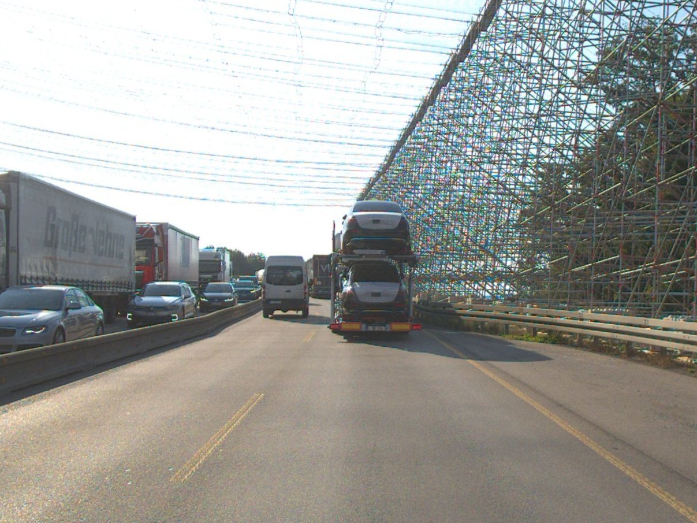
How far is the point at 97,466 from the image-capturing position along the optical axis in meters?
7.75

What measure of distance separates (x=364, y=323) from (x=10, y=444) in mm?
17176

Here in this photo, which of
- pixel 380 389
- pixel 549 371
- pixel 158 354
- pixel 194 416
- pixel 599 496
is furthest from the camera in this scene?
pixel 158 354

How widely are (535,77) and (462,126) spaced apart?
76.4ft

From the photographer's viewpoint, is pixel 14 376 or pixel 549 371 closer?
pixel 14 376

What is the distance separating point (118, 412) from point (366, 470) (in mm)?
4422

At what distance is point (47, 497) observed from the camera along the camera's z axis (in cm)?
668

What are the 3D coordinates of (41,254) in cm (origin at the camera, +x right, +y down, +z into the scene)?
(-840, -18, 2603)

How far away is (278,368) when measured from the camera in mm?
17047

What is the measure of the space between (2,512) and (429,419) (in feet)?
18.0

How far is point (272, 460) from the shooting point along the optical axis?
27.2 ft

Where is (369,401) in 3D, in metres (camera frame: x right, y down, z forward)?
(0.28, 1.76, 12.28)

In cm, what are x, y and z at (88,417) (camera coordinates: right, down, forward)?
(-293, 168, 1064)

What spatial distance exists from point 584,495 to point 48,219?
22.4m

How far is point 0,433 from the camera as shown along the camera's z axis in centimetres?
959

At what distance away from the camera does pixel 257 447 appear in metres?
8.68

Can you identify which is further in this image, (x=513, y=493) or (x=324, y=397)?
(x=324, y=397)

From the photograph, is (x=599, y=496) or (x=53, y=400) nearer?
(x=599, y=496)

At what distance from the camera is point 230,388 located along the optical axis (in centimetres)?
1366

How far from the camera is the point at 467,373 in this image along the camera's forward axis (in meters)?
16.0

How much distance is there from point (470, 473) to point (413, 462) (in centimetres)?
60

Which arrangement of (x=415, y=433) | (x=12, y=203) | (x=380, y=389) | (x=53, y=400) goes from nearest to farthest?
(x=415, y=433), (x=53, y=400), (x=380, y=389), (x=12, y=203)

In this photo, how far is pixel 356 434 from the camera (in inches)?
376
